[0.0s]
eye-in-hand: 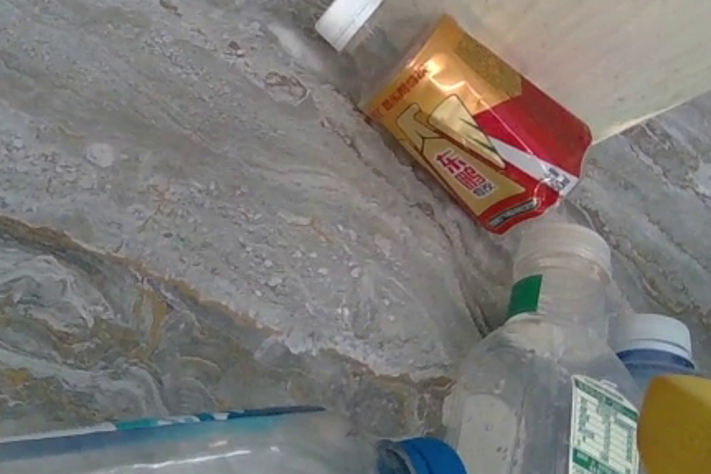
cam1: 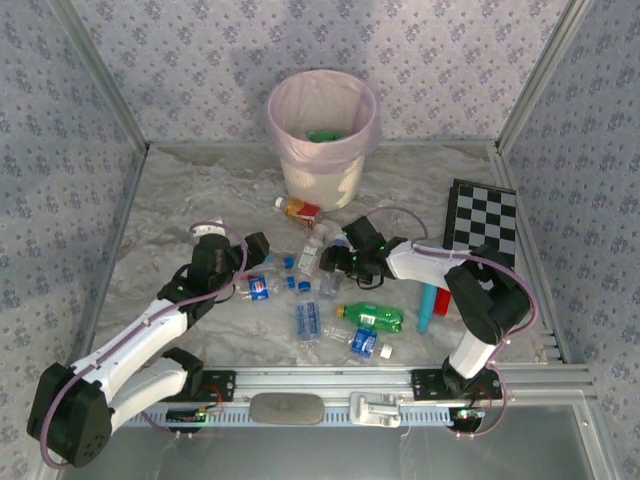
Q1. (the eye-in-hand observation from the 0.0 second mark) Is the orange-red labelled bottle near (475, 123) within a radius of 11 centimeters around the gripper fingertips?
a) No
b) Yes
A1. a

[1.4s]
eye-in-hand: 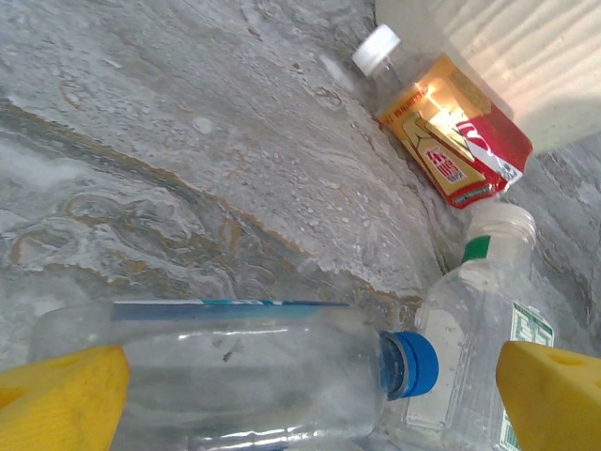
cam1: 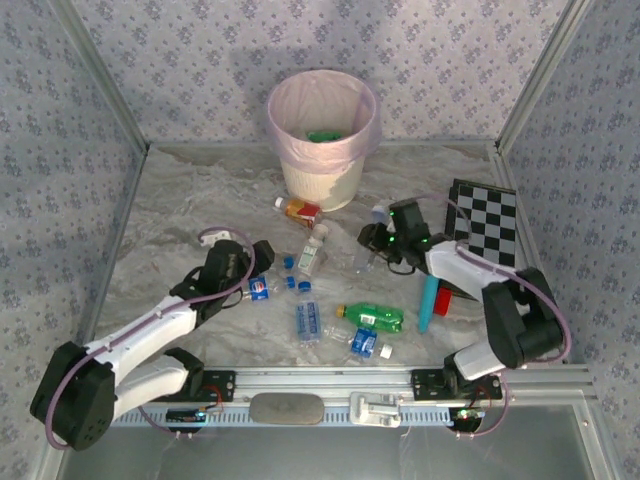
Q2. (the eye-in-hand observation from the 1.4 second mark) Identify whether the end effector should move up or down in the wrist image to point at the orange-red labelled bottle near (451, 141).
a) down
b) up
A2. b

